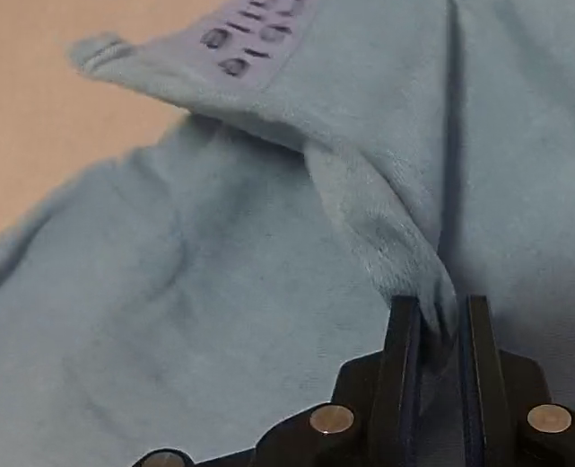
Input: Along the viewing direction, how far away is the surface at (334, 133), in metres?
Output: The camera is 0.175 metres from the surface at (334, 133).
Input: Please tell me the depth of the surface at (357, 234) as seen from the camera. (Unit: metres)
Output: About 0.155 metres.
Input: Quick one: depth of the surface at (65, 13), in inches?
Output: I'd estimate 15.1 inches.
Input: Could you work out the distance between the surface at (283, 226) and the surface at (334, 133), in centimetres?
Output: Looks like 4.4 centimetres.
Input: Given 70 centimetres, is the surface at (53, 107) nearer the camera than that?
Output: Yes.
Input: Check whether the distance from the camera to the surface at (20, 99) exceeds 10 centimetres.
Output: Yes.
